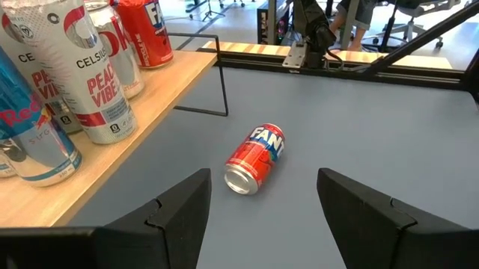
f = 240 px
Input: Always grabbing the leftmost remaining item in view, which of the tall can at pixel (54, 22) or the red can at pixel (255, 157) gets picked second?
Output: The red can.
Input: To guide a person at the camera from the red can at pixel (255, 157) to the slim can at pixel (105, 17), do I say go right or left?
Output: Left.
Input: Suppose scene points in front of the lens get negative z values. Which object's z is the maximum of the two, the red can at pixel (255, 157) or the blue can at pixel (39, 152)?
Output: The blue can.
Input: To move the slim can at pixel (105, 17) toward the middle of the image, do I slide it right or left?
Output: Right.
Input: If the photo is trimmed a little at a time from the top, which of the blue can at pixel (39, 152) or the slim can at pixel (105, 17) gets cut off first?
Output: The slim can.
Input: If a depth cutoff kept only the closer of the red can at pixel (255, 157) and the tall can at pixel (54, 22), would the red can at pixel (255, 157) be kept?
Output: No.
